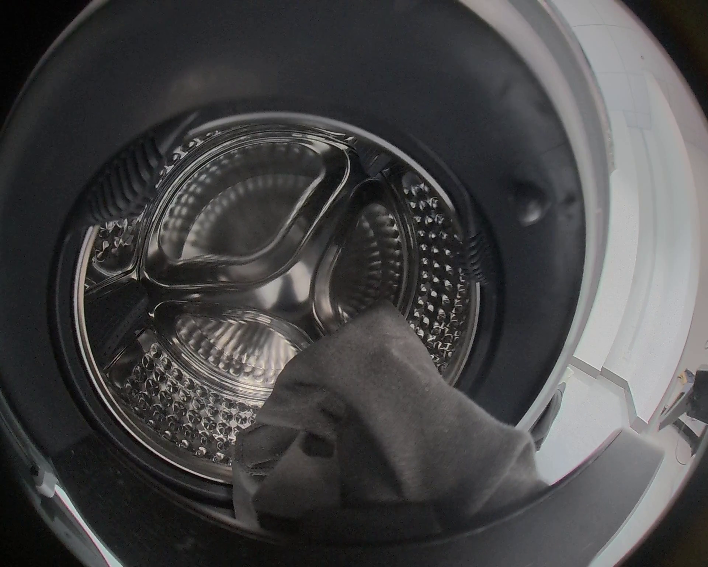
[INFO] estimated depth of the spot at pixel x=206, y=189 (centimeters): 22.9
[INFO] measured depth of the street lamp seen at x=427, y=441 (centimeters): can't see any street lamp
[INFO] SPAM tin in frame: no
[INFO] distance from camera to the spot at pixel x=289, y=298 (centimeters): 29.9
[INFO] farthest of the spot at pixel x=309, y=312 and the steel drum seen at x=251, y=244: spot at pixel x=309, y=312
